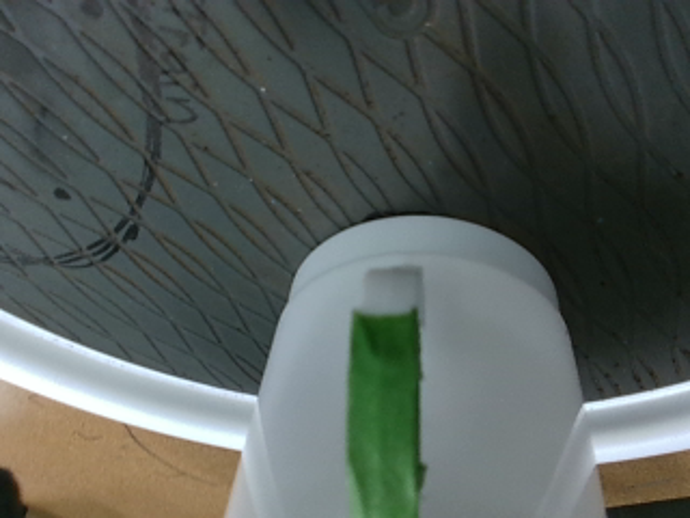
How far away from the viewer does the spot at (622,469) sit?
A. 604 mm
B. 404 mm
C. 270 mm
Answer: A
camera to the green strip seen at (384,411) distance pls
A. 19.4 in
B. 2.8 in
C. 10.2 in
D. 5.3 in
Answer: B
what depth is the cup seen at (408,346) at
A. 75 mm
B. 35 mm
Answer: A
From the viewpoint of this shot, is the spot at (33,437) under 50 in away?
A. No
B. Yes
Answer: B
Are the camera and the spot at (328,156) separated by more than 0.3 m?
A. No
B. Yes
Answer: A
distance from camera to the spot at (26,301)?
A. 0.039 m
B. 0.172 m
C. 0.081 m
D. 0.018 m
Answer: B
